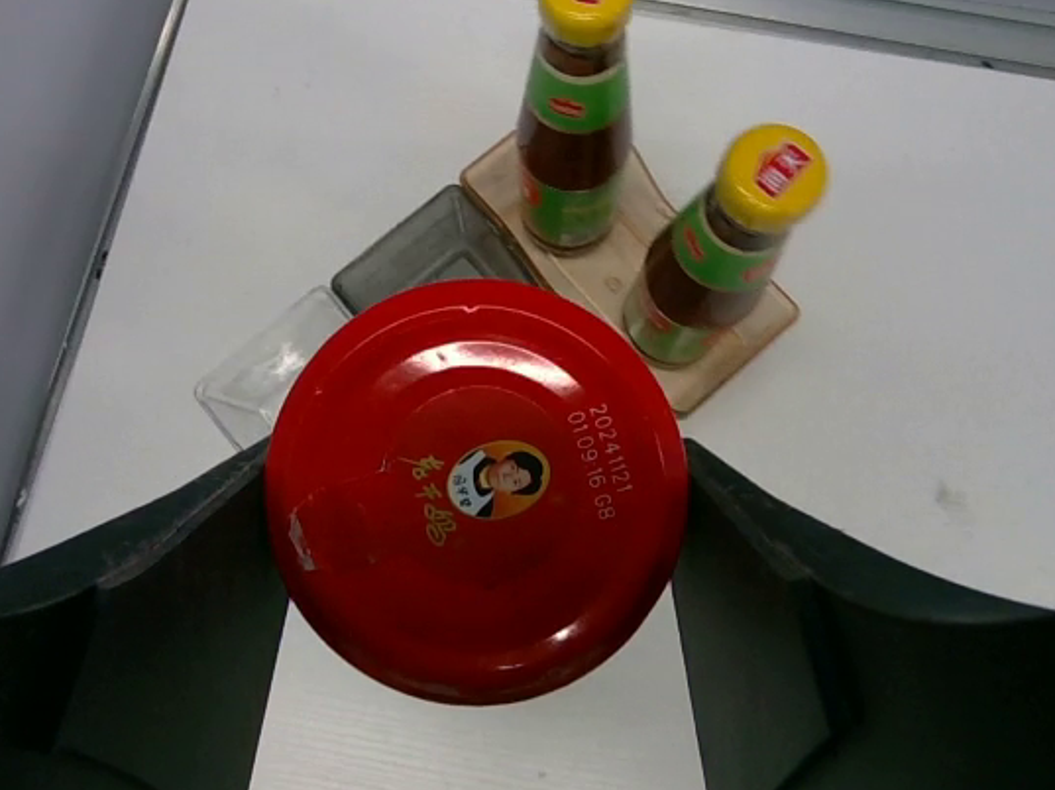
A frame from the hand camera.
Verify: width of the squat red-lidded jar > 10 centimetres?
No.
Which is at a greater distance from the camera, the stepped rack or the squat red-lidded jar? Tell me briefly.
It would be the stepped rack.
